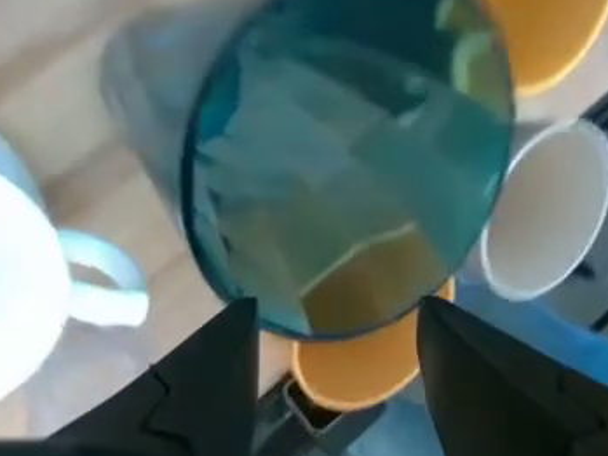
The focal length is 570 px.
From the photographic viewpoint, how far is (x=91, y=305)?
18.9cm

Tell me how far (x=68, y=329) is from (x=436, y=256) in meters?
0.20

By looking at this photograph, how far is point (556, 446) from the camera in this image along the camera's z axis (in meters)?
0.06

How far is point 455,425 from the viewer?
8.8cm

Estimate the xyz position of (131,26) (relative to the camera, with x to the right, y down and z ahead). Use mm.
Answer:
(-74, -86, 239)

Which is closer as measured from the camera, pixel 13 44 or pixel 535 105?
pixel 13 44

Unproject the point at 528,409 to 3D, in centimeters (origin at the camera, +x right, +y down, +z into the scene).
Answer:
(2.6, 2.1, 6.7)

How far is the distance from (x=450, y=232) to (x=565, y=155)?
0.495 feet

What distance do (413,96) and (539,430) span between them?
95 mm

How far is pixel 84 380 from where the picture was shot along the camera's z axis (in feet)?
0.94

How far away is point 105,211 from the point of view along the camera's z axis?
26.1 cm

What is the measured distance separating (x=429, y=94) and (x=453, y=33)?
15 millimetres

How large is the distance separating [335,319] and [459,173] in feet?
0.16

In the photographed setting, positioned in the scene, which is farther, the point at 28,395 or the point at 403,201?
the point at 28,395

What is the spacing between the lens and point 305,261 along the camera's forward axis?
0.14 meters

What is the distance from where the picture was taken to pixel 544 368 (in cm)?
7.5

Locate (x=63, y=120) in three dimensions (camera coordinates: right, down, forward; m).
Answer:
(-0.103, -0.046, 0.238)

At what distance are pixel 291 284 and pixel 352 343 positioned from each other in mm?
130

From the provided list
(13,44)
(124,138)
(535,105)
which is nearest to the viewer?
(13,44)

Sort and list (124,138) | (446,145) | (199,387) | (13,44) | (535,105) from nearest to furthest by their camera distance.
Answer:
1. (199,387)
2. (446,145)
3. (13,44)
4. (124,138)
5. (535,105)

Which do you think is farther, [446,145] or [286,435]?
[286,435]

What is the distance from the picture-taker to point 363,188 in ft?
0.48

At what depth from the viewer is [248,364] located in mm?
88
